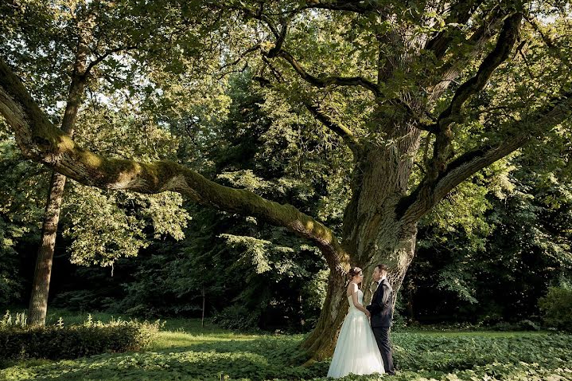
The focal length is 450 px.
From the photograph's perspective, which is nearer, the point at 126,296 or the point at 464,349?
the point at 464,349

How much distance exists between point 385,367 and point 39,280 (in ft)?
36.5

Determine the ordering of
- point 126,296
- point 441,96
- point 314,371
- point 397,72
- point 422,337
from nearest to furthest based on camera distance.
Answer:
1. point 397,72
2. point 314,371
3. point 441,96
4. point 422,337
5. point 126,296

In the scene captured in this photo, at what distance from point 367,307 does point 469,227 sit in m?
7.88

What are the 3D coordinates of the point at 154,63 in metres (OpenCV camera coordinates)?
(-2.84, -2.74, 10.07)

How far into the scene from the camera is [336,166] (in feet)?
41.1

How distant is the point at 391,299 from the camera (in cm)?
763

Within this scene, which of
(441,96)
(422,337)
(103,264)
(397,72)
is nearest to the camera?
(397,72)

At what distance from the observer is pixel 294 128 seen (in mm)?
20402

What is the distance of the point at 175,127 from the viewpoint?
95.0ft

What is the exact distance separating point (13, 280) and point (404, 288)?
85.4ft

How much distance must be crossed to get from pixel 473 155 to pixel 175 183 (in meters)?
5.02

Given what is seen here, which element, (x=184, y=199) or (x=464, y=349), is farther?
(x=184, y=199)

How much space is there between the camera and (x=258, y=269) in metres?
17.9

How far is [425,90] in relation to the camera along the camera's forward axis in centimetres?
670

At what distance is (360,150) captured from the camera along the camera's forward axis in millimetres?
9822

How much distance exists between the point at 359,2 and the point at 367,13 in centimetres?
138

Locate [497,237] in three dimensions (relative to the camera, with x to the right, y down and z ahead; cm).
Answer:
(1126, 252, 2342)

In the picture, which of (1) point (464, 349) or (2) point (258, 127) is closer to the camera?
(1) point (464, 349)

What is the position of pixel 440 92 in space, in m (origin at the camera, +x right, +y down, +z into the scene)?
(3.25, -2.04, 9.44)

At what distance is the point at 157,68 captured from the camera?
40.2 feet

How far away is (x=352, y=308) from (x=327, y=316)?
1221 mm

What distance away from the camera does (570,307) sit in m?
15.3
